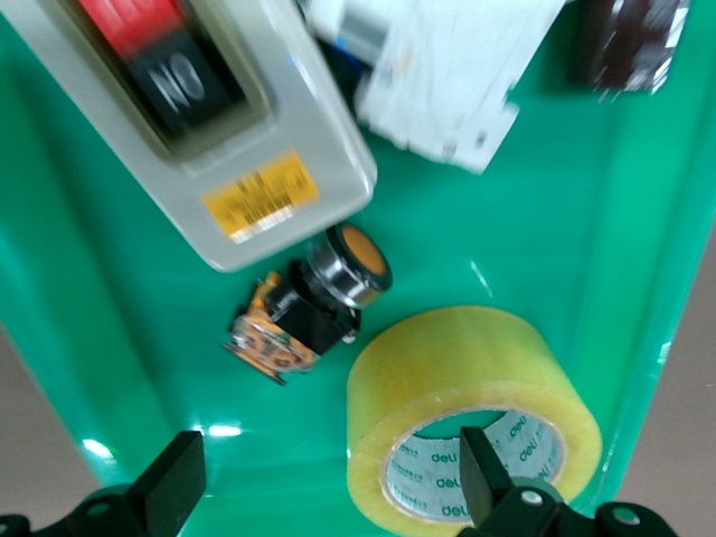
the grey switch box located at column 190, row 122 horizontal side vs hand = Left.
the green tray located at column 101, row 368 offset left or right of the jaws = Left: 10.3 cm.
the green tray located at column 101, row 368 approach depth from the jaw tips = 2.4 cm.
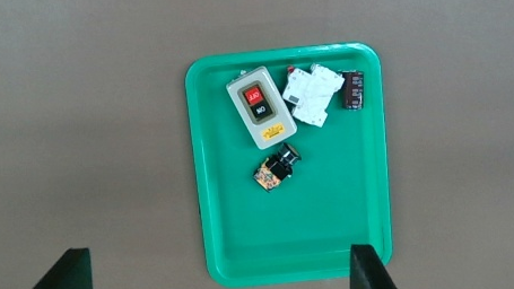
the switch box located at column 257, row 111 horizontal side vs hand = Right.
the switch box approach depth from the jaw tips = 40.5 cm.
